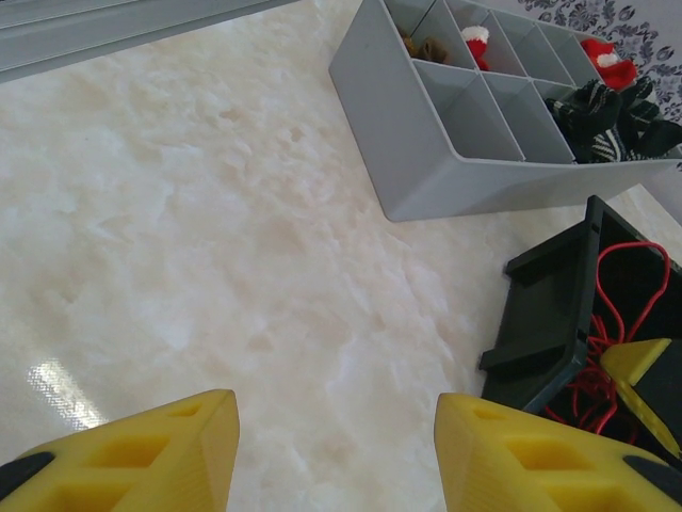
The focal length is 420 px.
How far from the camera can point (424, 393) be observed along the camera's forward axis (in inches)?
10.27

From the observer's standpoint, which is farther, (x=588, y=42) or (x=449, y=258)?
(x=588, y=42)

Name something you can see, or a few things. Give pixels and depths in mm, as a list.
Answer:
- grey tray (426, 160): 262 mm
- table (213, 245): 242 mm
- worktop (66, 385): 184 mm

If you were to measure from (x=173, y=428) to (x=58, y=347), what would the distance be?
0.152 metres

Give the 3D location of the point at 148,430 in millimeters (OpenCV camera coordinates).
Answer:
(-32, 30, 72)

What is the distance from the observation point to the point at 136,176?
0.240m

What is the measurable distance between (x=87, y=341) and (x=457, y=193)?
9.35 inches

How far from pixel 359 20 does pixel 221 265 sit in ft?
0.675

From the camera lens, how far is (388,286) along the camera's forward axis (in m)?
0.283

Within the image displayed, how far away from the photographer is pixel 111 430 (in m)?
0.072

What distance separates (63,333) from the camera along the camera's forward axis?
192 mm

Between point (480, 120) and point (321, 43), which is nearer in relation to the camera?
point (480, 120)

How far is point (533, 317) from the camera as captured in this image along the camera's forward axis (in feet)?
0.928

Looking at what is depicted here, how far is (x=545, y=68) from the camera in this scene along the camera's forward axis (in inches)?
14.53

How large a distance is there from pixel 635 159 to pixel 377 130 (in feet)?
0.782

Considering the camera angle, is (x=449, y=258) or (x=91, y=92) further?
(x=449, y=258)

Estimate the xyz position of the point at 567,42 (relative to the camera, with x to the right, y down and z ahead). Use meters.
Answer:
(0.228, -0.212, 0.405)

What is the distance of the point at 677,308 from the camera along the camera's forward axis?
0.985ft
